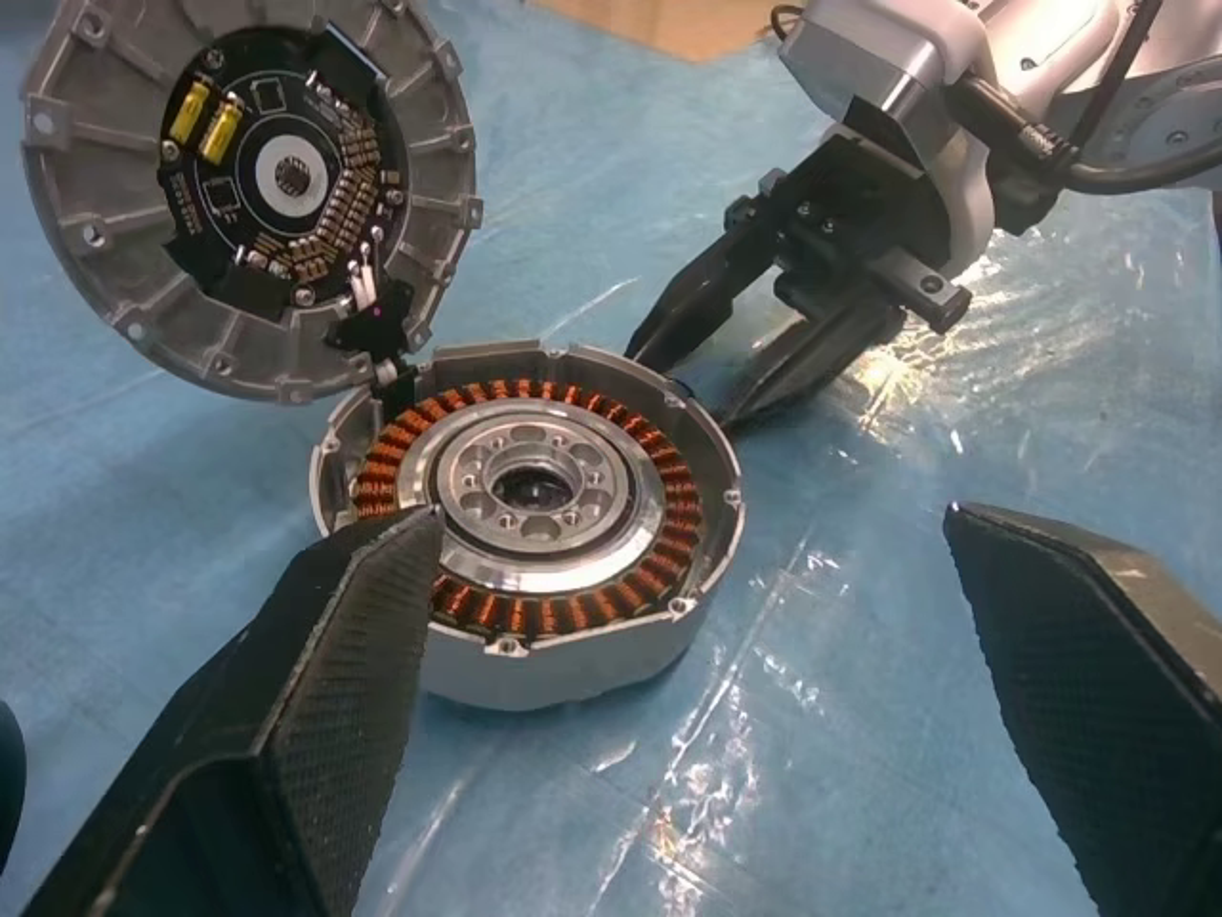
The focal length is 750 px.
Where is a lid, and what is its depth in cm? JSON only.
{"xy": [252, 167], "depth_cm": 14.4}
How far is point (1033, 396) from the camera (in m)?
0.28
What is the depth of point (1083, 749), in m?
0.07
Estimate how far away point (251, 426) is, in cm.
19.9
